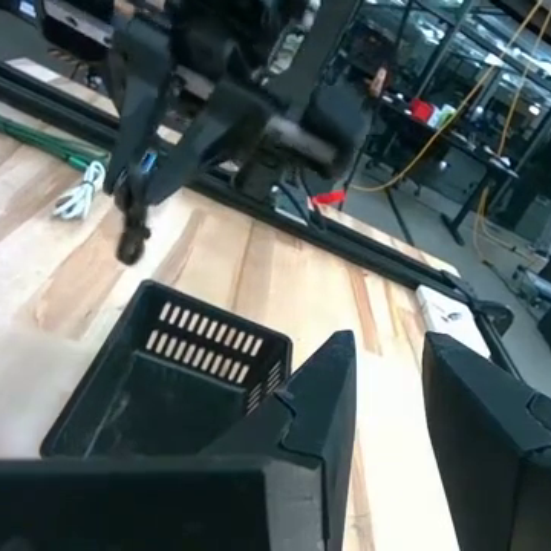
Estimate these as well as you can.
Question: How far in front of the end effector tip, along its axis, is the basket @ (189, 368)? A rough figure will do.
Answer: 21 cm.

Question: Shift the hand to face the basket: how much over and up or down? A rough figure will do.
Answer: Left 13 cm, then down 13 cm.

